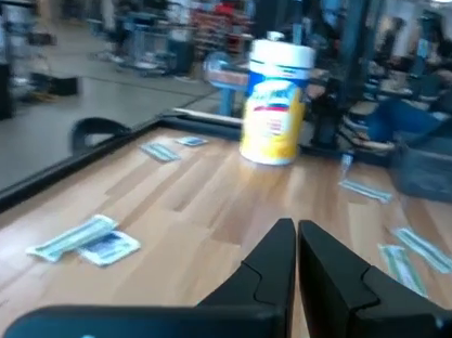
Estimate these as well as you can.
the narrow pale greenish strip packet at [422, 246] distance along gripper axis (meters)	0.308
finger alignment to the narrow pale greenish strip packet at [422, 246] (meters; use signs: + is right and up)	0.191, -0.187
